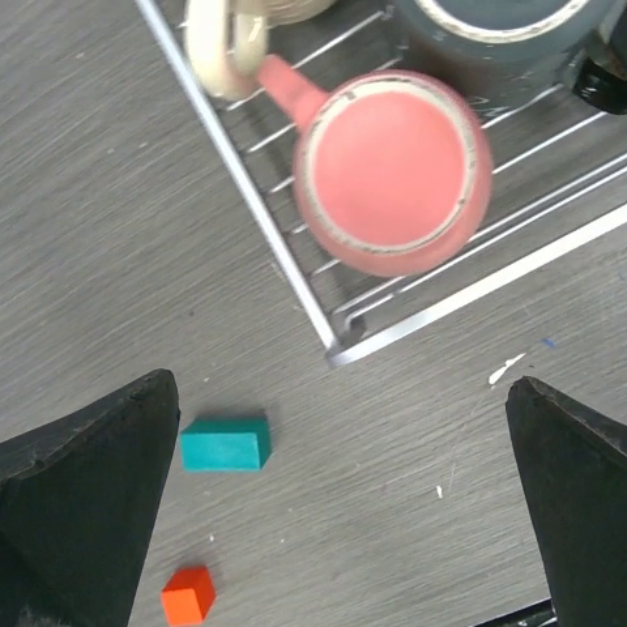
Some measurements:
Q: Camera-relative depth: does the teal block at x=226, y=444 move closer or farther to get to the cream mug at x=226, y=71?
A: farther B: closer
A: B
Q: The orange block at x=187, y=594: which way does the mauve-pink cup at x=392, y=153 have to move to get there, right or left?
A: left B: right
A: A
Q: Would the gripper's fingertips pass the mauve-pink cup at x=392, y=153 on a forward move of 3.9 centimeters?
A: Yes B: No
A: B
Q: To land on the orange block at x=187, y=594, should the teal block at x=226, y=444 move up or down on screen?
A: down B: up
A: A
